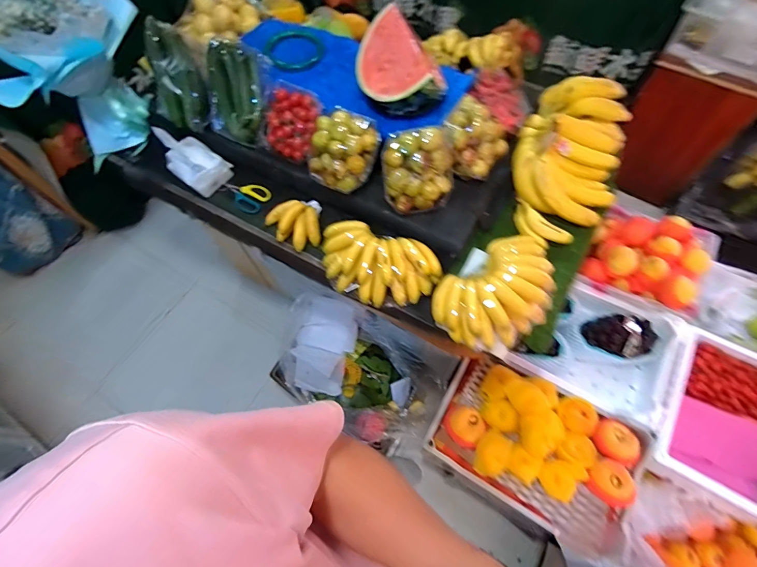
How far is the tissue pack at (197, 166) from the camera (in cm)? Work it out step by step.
Endpoints: (151, 127), (226, 182)
Physical size ≈ 22.9 cm
Size in the image = √((226 - 151)² + (182 - 127)²) = 93 px
Focal length ≈ 370 px
Distance = focal length × physical size / size in the image = 370 × 22.9 / 93 = 91.1 cm
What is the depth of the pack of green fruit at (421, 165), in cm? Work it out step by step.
Endpoints: (417, 129), (417, 212)
Physical size ≈ 16.7 cm
Size in the image = 212 - 129 = 83 px
Distance = focal length × physical size / size in the image = 370 × 16.7 / 83 = 74.4 cm
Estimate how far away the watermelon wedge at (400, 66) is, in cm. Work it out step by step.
Endpoints: (374, 16), (436, 105)
Physical size ≈ 22.5 cm
Size in the image = √((436 - 374)² + (105 - 16)²) = 108 px
Distance = focal length × physical size / size in the image = 370 × 22.5 / 108 = 77.1 cm
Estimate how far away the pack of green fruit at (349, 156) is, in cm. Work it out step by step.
Endpoints: (355, 114), (328, 188)
Physical size ≈ 16.5 cm
Size in the image = √((355 - 328)² + (188 - 114)²) = 79 px
Distance = focal length × physical size / size in the image = 370 × 16.5 / 79 = 77.3 cm
